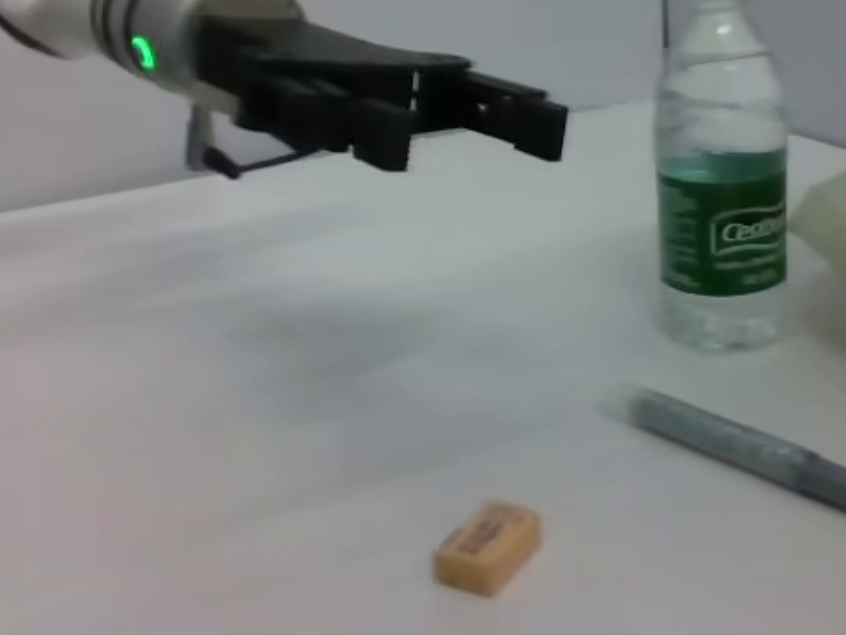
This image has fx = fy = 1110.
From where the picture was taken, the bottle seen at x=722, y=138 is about 47.4 cm away.
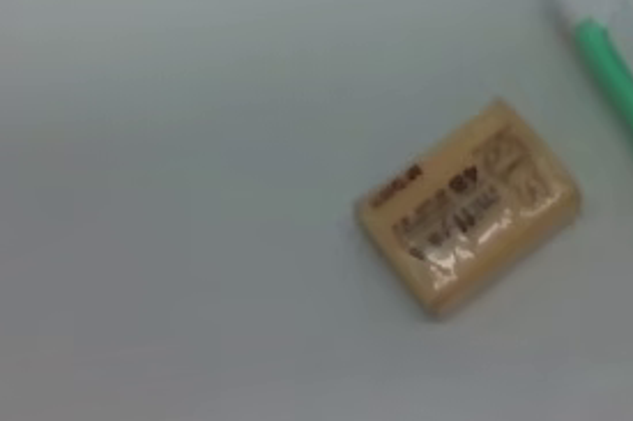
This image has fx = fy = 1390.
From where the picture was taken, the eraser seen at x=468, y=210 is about 22.6 cm away.
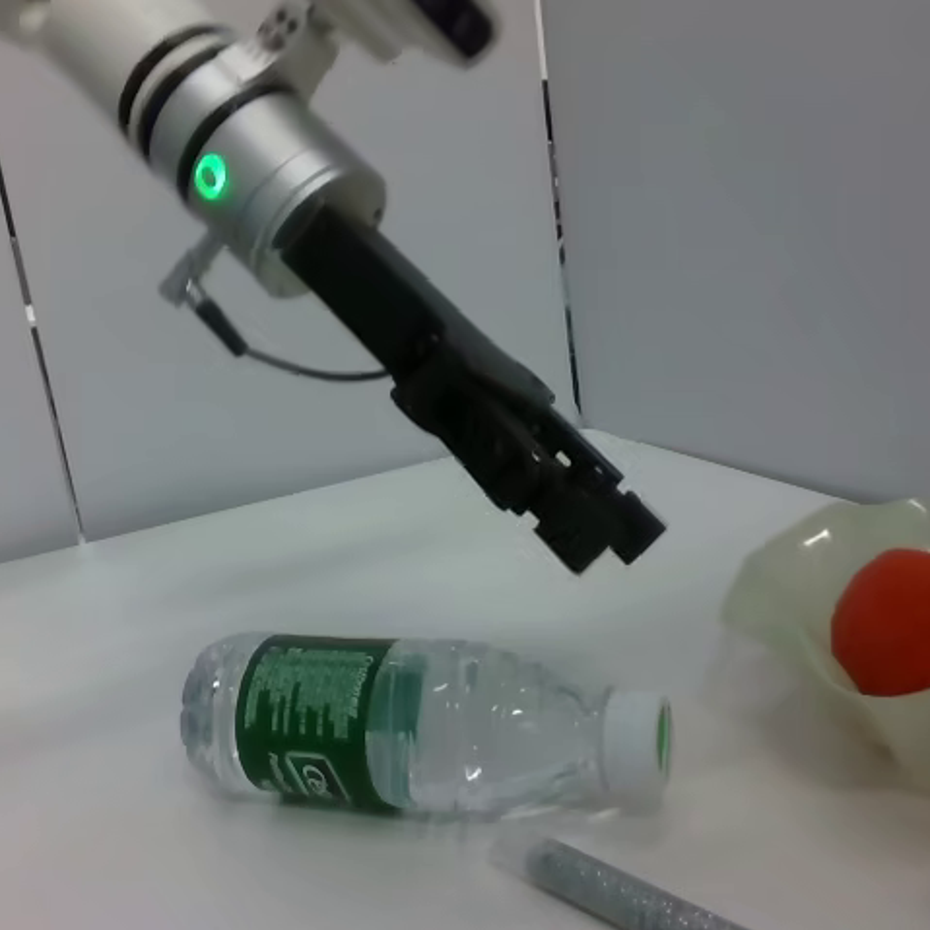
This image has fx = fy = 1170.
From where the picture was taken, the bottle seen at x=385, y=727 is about 40.4 cm away.
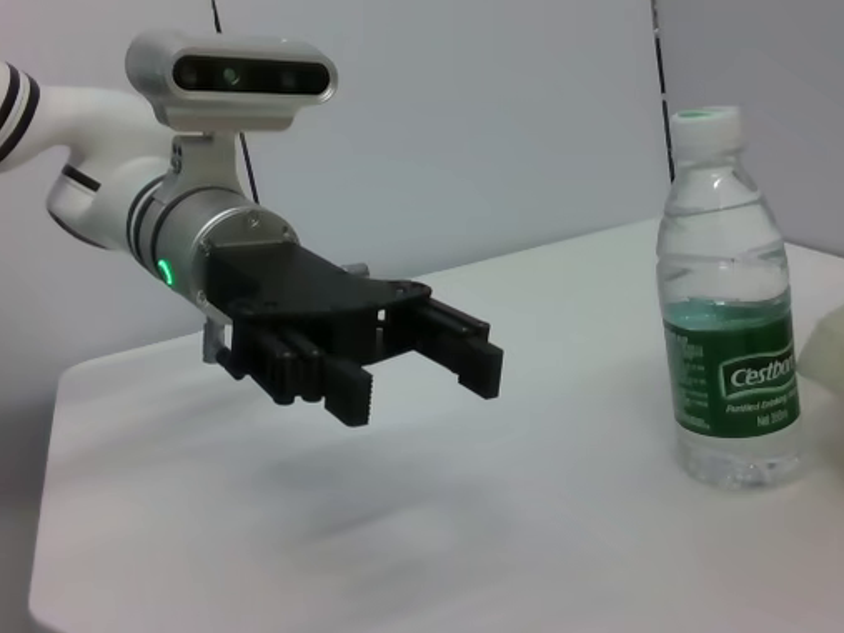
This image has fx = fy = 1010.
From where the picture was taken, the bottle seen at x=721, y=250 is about 45.5 cm away.
